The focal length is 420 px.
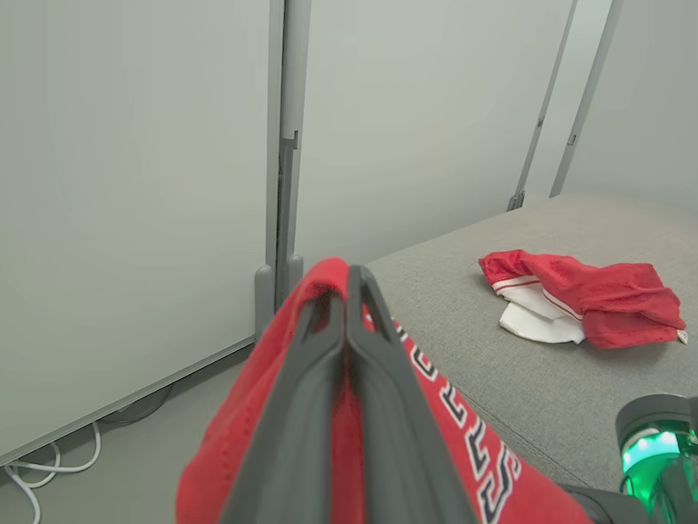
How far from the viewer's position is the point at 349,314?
85 mm

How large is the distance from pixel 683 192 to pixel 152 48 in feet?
4.436

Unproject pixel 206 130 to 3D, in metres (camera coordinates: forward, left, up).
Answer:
(0.611, 0.212, 0.196)

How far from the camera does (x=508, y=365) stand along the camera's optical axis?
1.468 feet

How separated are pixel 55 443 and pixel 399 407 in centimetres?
84.6

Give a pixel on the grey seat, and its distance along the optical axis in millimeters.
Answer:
(577, 399), 408 millimeters

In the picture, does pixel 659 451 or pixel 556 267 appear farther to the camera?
pixel 556 267

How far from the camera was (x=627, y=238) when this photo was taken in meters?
0.748

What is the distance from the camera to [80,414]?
25.72 inches

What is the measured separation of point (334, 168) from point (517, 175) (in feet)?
3.022

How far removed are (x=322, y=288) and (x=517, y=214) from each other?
0.884 m

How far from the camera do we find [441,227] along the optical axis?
1249mm

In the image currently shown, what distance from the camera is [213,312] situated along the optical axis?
76.5 cm

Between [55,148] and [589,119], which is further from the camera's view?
[589,119]

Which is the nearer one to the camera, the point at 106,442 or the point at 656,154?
the point at 106,442

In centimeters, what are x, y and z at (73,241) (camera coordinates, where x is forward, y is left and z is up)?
(54.3, 36.3, 2.7)

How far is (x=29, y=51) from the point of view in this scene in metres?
0.429

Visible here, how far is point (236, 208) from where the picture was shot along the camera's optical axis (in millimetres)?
704
